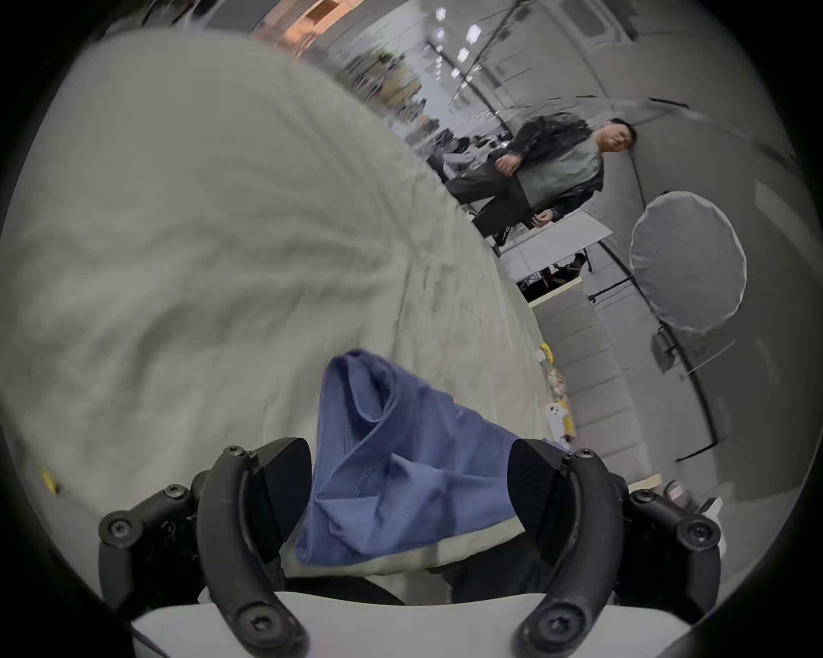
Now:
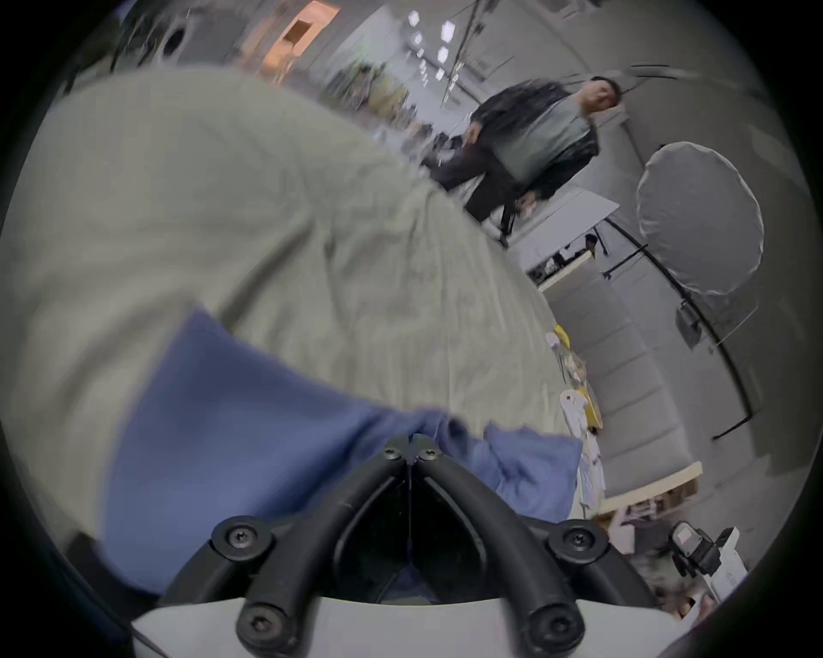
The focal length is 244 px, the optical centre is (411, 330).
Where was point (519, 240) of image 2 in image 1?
[510, 249]
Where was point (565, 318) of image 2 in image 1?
[550, 336]
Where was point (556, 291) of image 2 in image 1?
[544, 310]
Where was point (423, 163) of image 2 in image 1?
[430, 163]
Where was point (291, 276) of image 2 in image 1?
[410, 314]
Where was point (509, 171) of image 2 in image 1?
[521, 195]
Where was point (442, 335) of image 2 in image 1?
[484, 358]
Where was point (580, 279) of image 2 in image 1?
[568, 301]
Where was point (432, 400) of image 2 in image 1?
[484, 410]
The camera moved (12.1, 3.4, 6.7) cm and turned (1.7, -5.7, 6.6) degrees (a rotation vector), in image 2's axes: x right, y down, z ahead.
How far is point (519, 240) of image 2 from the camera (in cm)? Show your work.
Match in image 1: (510, 249)
Lens distortion: too large to triangulate
Depth ≈ 330.6 cm
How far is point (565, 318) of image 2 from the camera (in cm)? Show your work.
Match in image 1: (550, 336)
Lens distortion: too large to triangulate
Depth ≈ 105.5 cm
